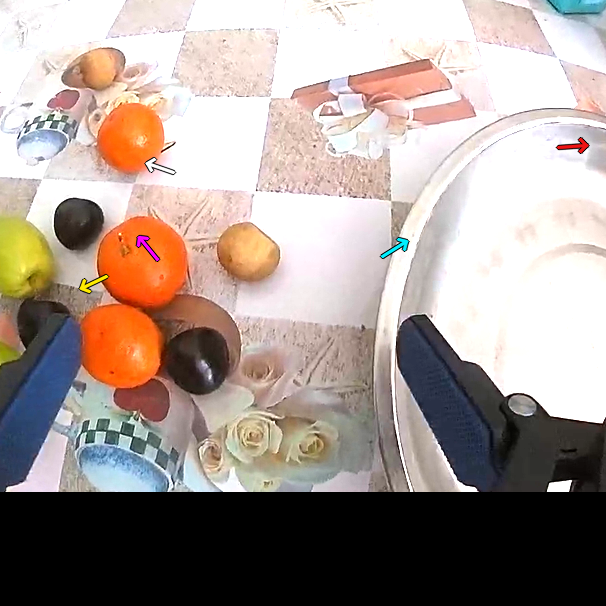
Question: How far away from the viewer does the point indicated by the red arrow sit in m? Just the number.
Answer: 0.180

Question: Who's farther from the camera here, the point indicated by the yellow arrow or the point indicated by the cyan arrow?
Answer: point indicated by the yellow arrow

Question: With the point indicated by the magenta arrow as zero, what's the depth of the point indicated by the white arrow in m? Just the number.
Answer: 0.039

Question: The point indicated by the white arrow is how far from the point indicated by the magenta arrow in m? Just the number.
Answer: 0.056

